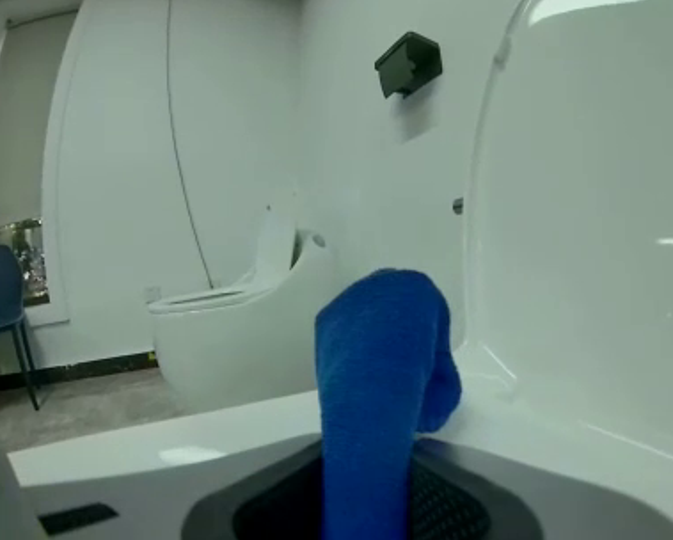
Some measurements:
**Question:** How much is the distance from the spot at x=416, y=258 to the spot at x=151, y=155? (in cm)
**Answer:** 152.2

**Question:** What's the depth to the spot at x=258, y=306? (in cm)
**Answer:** 75.5

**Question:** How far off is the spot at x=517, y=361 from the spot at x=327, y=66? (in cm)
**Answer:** 158.3

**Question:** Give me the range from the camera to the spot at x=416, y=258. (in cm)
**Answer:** 77.6

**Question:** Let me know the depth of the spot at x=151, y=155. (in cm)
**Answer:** 133.8

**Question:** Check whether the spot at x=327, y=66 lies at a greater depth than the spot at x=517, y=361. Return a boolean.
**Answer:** True

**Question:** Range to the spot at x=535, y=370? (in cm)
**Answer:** 14.0

